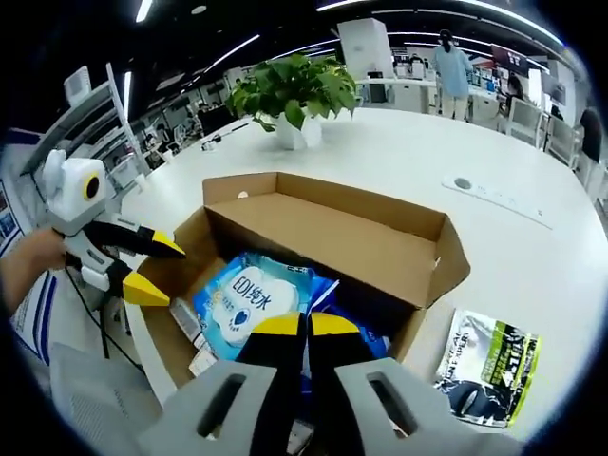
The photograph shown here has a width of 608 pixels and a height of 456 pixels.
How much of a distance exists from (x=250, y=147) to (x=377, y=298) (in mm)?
738

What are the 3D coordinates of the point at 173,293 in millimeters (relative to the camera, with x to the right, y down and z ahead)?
(-201, 105, 245)

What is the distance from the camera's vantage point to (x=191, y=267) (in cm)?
26.6

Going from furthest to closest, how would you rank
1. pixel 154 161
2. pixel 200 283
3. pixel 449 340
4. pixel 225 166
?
pixel 154 161, pixel 225 166, pixel 200 283, pixel 449 340

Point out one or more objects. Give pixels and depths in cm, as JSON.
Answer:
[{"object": "blue EDI wipes pack", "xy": [249, 302], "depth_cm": 15.1}, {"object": "open cardboard shoe box", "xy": [332, 237], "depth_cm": 20.0}, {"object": "potted plant", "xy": [290, 90], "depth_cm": 41.8}]

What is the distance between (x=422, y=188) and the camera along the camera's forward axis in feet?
1.058

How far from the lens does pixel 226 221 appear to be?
0.768ft

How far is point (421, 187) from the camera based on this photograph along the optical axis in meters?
0.326

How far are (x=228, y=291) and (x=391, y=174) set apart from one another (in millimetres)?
363

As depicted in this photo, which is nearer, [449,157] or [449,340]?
[449,340]

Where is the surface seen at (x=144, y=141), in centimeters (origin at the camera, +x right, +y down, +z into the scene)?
(-484.1, -252.9, 420.5)

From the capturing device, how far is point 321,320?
95 millimetres

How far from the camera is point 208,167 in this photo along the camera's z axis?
0.691m

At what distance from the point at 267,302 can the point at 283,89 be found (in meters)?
0.474

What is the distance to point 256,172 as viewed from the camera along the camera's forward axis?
1.721 feet

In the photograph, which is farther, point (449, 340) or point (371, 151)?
point (371, 151)

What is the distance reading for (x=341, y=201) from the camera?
0.295 meters

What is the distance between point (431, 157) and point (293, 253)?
43.8 cm
